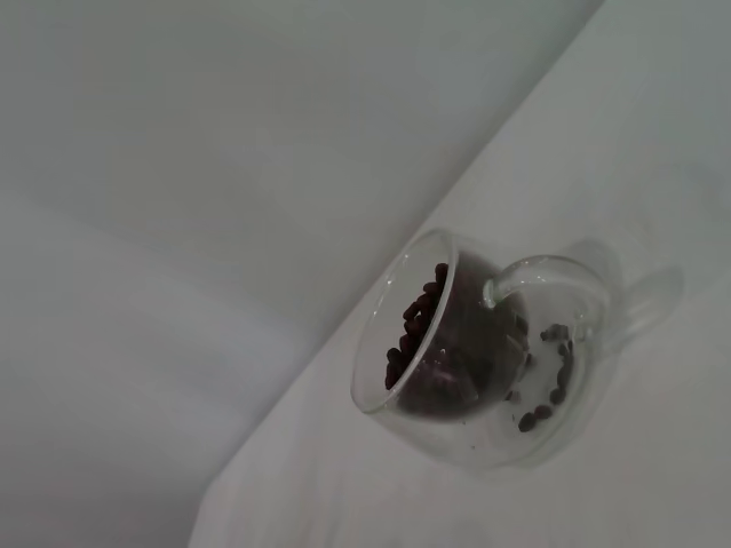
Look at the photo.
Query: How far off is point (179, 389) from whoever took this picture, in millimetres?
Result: 803 mm
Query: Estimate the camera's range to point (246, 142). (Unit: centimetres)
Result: 56.3 cm
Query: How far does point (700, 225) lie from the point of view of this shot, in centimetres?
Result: 27.0 cm
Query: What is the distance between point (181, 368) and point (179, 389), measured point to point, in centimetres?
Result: 4.0 cm
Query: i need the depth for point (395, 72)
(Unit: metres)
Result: 0.512 m
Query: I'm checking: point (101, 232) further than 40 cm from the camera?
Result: yes
